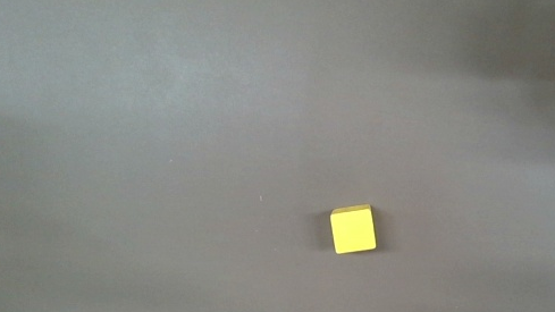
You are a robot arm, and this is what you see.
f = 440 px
Can you tell whether the yellow block at pixel (353, 234) is broader than 70 millimeters?

no

how far away is the yellow block at pixel (353, 234) from the camera in this shot

532 millimeters

